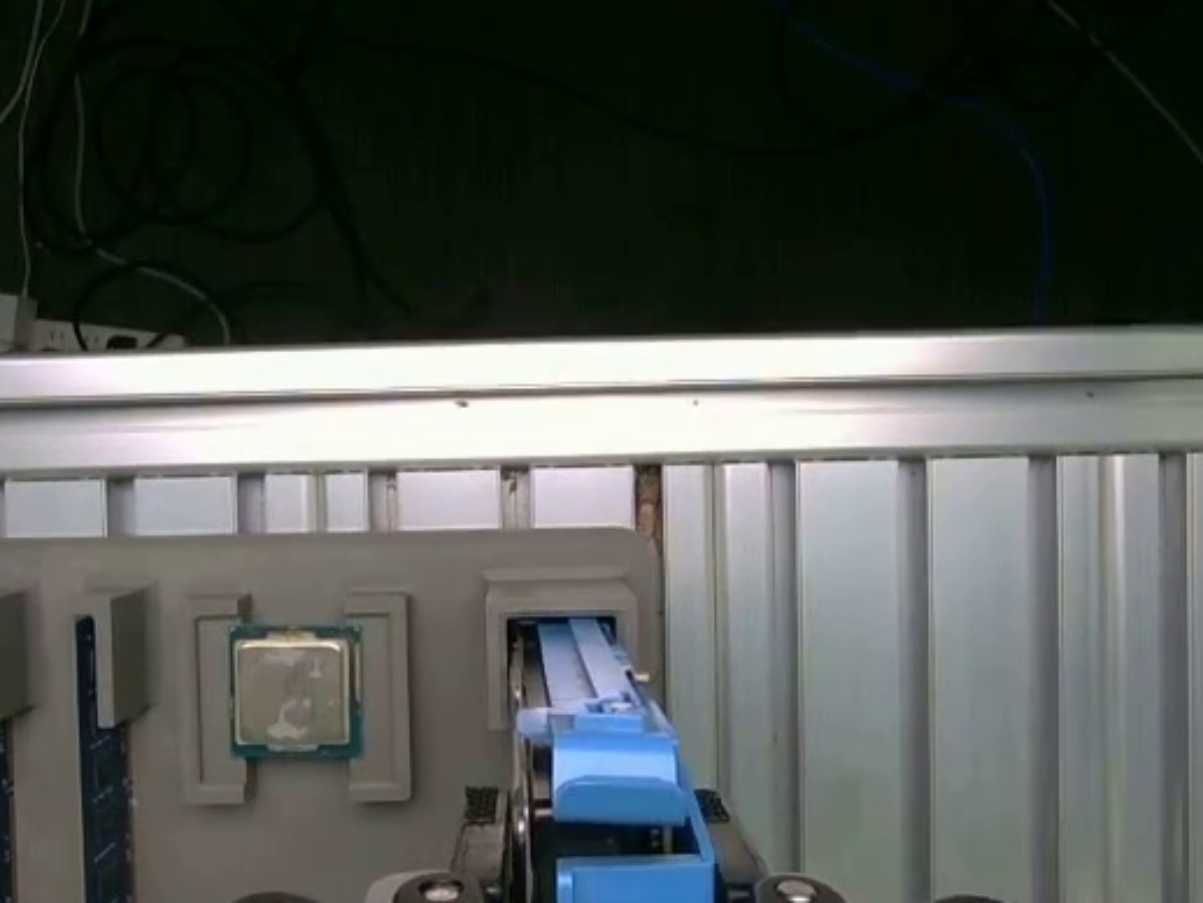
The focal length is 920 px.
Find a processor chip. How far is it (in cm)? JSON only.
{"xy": [294, 673], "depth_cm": 25.7}
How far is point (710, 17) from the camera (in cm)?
110.3
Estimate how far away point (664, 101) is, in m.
1.11
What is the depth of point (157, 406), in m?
0.28
